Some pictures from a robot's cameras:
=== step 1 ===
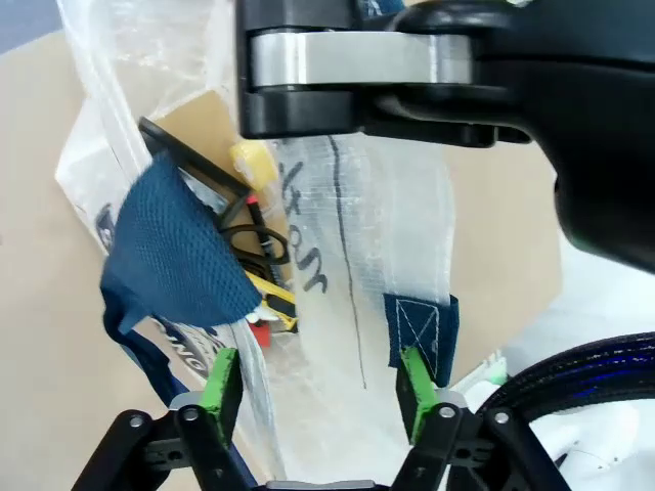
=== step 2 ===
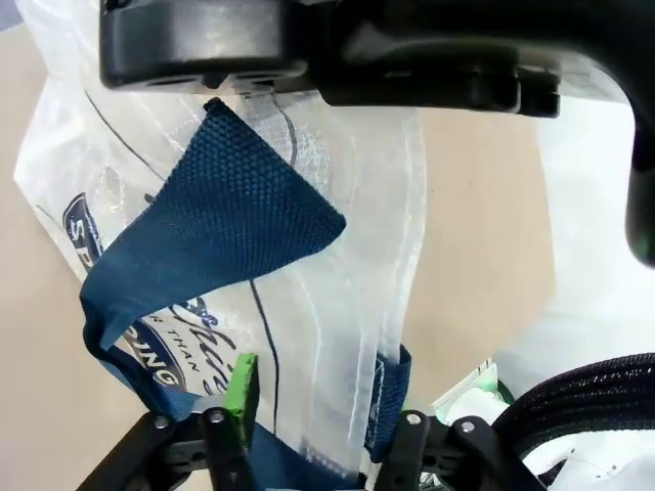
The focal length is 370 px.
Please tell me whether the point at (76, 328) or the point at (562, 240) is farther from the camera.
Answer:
Probably the point at (562, 240).
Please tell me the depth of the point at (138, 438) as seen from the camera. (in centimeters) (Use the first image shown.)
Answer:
The point at (138, 438) sits about 8.1 cm away.
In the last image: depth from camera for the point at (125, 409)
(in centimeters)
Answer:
Looks like 29.6 cm.
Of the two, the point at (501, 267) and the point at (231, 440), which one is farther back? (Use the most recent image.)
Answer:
The more distant is the point at (501, 267).
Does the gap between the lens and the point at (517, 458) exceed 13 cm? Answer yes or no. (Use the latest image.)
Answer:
no
